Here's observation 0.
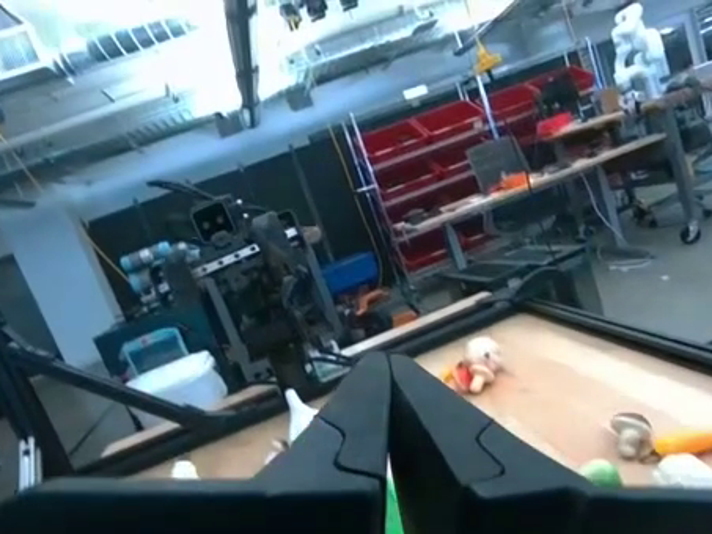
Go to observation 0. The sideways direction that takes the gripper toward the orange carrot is right.
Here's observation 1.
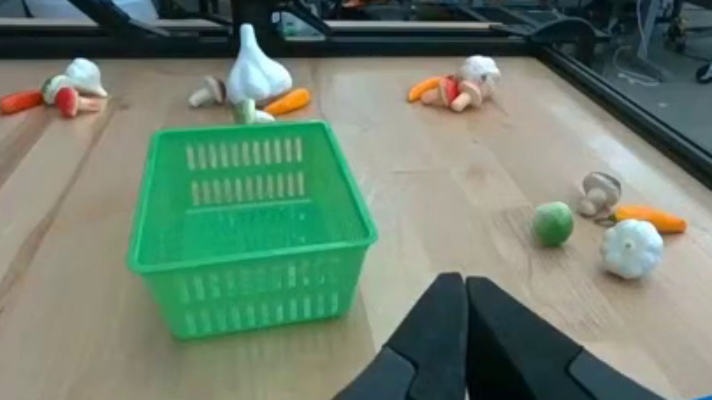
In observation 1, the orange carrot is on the right.
